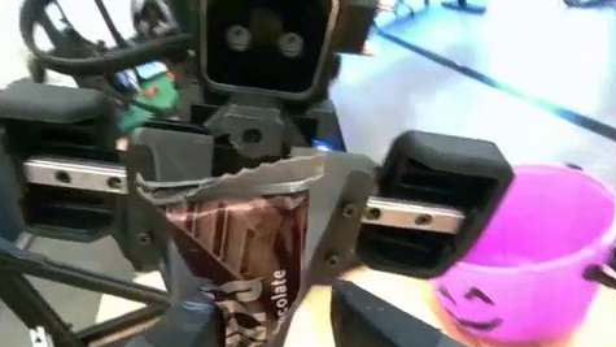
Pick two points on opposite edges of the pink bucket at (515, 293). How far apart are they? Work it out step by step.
Real size ≈ 19.1 cm
Edges: (482, 337), (596, 178)
Size in pixels = √((596 - 482)² + (337 - 178)²) = 196 px
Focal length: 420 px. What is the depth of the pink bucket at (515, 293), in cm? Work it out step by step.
Distance = focal length × real size / size in pixels = 420 × 19.1 / 196 = 40.9 cm
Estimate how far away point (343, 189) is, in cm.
14.0
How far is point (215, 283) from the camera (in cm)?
9.6
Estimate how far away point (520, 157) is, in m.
2.043
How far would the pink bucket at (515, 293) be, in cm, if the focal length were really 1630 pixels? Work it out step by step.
Distance = focal length × real size / size in pixels = 1630 × 19.1 / 196 = 158.8 cm
